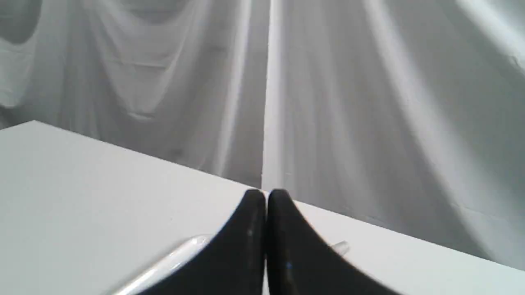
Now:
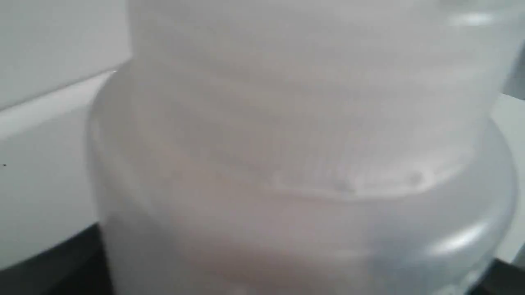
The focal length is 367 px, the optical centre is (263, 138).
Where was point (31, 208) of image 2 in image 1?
out of view
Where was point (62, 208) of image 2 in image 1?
out of view
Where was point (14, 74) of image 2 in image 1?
[90, 277]
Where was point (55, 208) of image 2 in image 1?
out of view
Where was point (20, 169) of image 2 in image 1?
out of view
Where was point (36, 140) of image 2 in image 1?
out of view
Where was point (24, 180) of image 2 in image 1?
out of view
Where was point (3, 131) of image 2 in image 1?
out of view
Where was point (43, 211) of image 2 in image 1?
out of view
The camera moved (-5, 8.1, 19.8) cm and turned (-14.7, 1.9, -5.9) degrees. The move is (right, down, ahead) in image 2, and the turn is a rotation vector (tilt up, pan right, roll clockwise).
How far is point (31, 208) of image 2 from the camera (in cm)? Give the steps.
Same point in image 1: out of view, so can't triangulate
Depth by eye ≈ 20.4 cm
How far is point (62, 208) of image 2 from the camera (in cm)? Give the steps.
Same point in image 1: out of view, so can't triangulate
Depth by eye ≈ 20.7 cm
